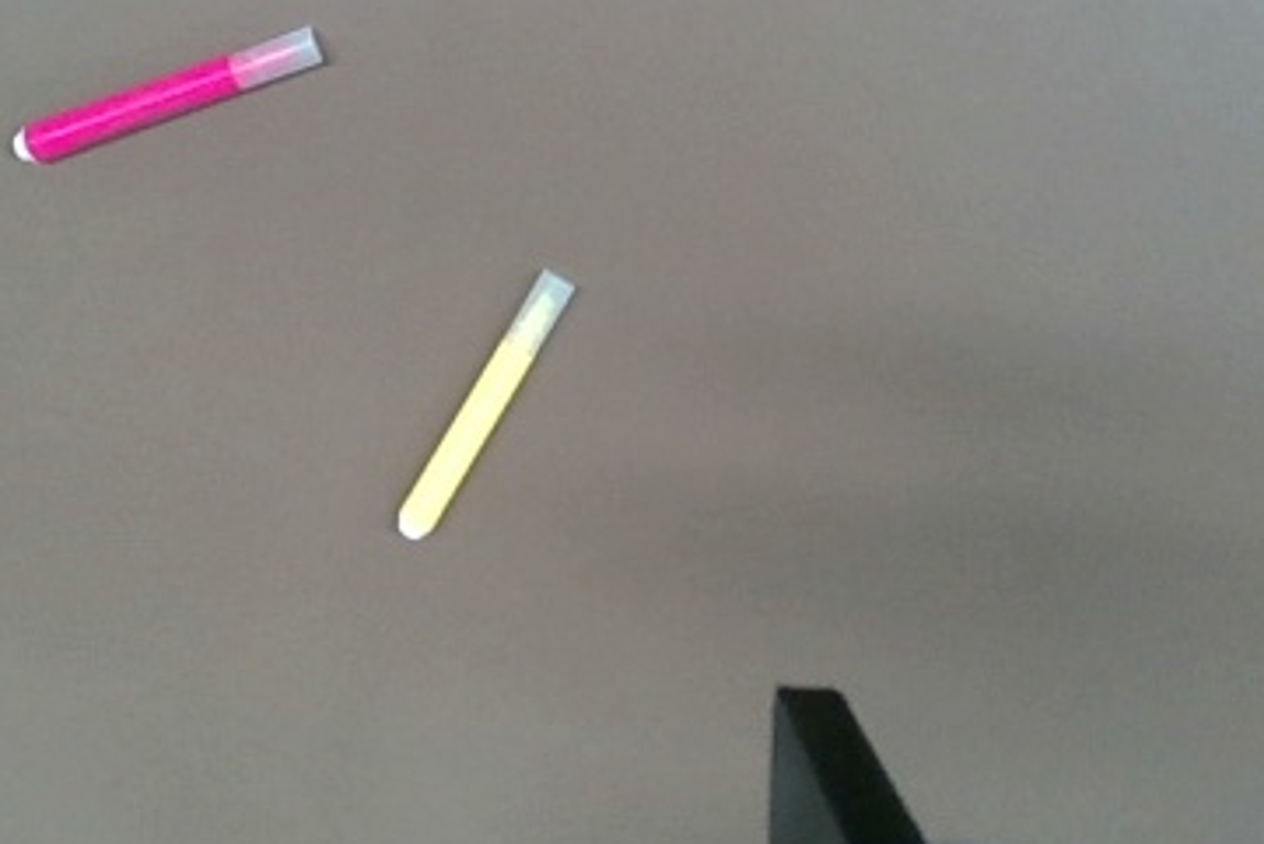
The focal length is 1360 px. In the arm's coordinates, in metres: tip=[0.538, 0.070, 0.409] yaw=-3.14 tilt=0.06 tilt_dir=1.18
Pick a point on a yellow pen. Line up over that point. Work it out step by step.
Yellow pen: pixel (488, 407)
Going straight down, the gripper lands at: (465, 200)
Error right in the picture ≈ 0.009 m
Error up in the picture ≈ -0.090 m
Picture right, in the arm's axes = (cos(yaw), sin(yaw)) = (cos(-3.14), sin(-3.14)) = (-1.000, -0.002)
Picture up, in the arm's axes = (-sin(yaw), cos(yaw)) = (0.002, -1.000)
Move = error right × picture right + error up × picture up = 0.009 × (-1.000, -0.002) + (-0.090) × (0.002, -1.000) = (-0.009, 0.090) m
Target = tip + move = (0.538, 0.070) + (-0.009, 0.090) = (0.529, 0.160) m
Distance to move = √((-0.009)² + 0.090²) = 0.090 m
Lined up before the move (within 0.02 m)? 0.090 ≥ 0.02, so no
